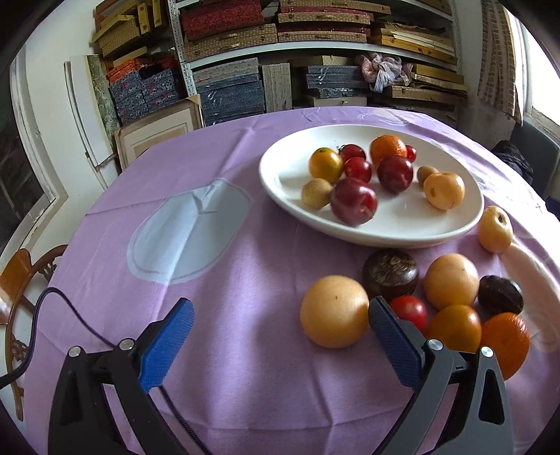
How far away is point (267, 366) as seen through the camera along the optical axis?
0.113 m

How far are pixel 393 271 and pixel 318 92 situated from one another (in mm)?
1300

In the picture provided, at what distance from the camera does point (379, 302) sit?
9.7 cm

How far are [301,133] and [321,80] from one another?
1.092m

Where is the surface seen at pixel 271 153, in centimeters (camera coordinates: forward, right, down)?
(24.1, -1.1, -9.9)

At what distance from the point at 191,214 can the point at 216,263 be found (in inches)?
3.62

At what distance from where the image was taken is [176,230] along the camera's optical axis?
218 millimetres

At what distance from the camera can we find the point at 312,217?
0.149 meters

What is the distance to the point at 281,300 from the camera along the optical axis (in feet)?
0.481

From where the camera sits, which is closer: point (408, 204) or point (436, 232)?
point (436, 232)

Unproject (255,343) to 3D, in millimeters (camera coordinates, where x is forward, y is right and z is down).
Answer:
(124, -16, 67)

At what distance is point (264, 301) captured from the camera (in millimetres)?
146

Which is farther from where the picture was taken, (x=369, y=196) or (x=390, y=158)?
(x=390, y=158)

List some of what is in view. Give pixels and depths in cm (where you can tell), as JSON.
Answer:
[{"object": "pale round fruit", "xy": [334, 311], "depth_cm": 10.8}, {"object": "purple-clothed counter", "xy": [244, 350], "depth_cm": 12.1}, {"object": "plate", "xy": [402, 232]}]

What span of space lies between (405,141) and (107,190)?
598mm

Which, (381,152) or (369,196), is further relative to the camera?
(381,152)

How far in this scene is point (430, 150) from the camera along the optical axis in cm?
23.7

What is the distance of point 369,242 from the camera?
13.9cm
